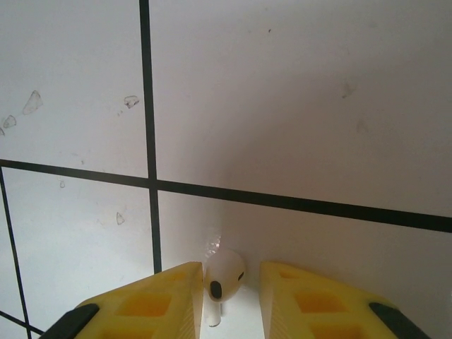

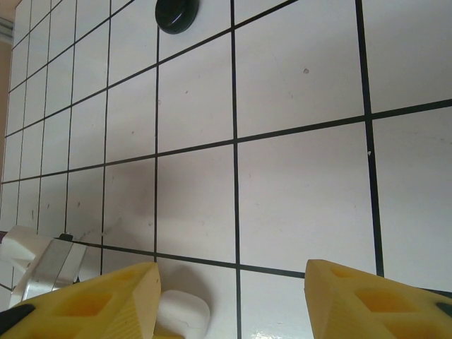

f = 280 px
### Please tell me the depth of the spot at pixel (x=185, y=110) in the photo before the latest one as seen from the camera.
92 mm

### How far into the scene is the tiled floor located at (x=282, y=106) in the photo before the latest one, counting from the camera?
79 mm

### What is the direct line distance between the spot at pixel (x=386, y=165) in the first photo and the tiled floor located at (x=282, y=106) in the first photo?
31 mm

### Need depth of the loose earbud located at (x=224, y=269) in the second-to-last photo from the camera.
93 mm

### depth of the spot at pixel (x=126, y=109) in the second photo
330 mm

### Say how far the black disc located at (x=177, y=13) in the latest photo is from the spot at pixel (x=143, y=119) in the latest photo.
112 mm

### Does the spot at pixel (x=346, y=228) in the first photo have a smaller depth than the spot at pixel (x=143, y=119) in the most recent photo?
Yes

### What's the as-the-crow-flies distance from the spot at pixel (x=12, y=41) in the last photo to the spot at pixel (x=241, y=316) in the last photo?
842 mm

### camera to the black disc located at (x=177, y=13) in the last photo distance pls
262 mm

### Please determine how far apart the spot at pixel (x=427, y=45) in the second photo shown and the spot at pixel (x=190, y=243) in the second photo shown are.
220 mm

